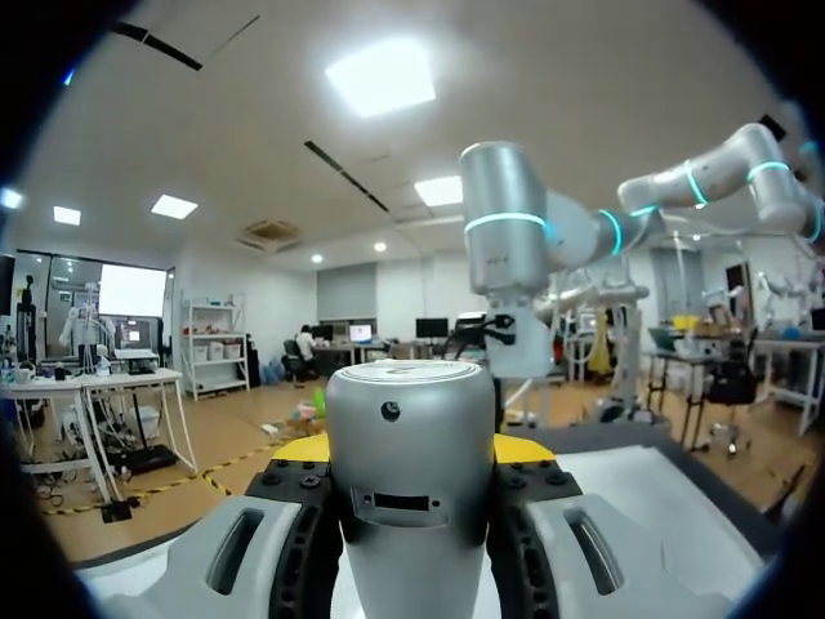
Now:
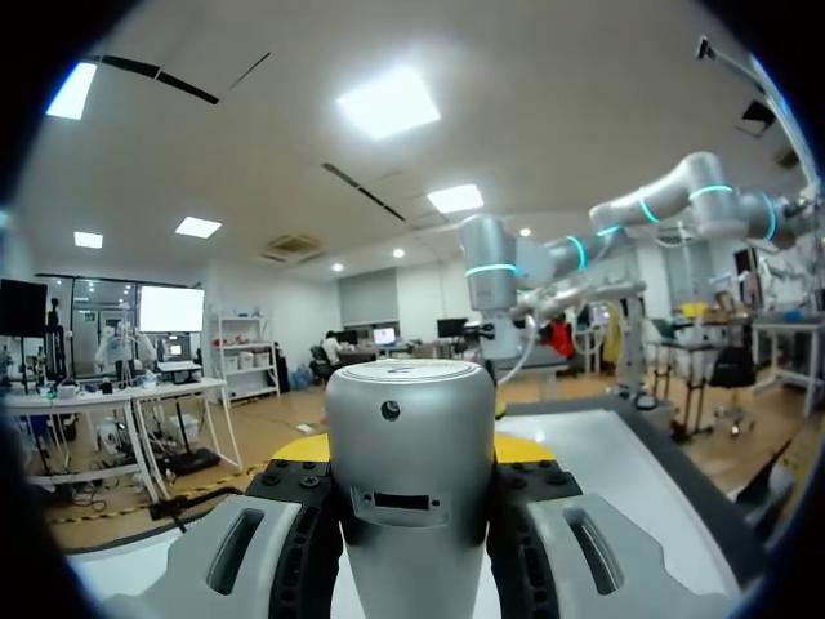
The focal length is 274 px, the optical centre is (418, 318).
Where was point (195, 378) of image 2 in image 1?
[151, 368]
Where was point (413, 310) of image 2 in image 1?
[391, 307]
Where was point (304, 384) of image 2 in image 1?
[276, 380]
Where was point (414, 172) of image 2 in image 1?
[402, 157]
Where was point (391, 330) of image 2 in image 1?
[368, 327]
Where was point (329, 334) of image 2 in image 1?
[304, 328]
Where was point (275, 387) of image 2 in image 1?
[244, 381]
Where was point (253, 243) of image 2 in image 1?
[230, 227]
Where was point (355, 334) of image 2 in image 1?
[330, 330]
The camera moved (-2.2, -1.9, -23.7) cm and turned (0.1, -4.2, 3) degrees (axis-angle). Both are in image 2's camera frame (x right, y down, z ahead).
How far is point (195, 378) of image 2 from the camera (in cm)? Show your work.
Same point in image 1: (151, 368)
Lens distortion: too large to triangulate
Depth ≈ 157.8 cm
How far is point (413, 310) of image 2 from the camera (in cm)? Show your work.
Same point in image 1: (391, 307)
Lens distortion: small
Without the rotation = (391, 307) rotated by (-0.1, 4.2, -3) degrees = (411, 308)
Shift in x = 411 - 413 = -2 px, too small to triangulate
Depth ≈ 536.8 cm
